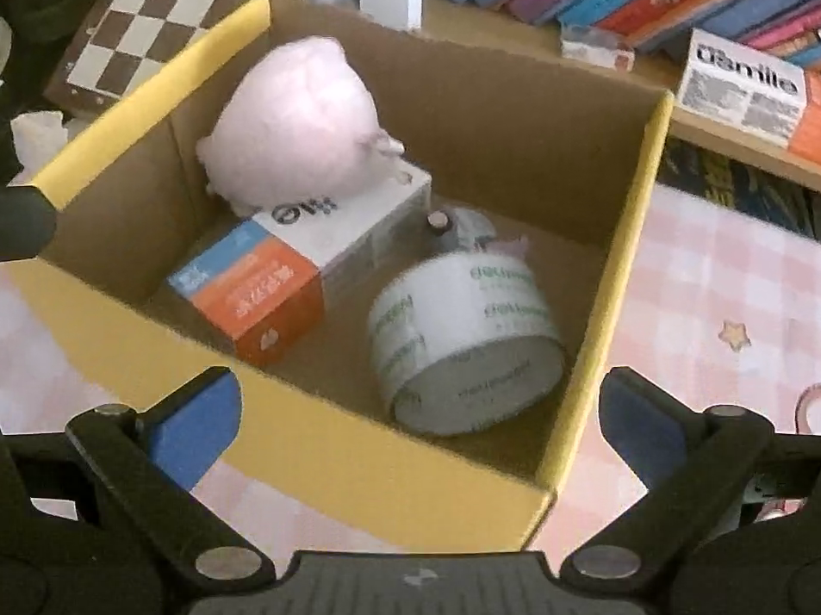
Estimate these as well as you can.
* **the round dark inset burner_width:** not visible
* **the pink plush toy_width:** 7 cm
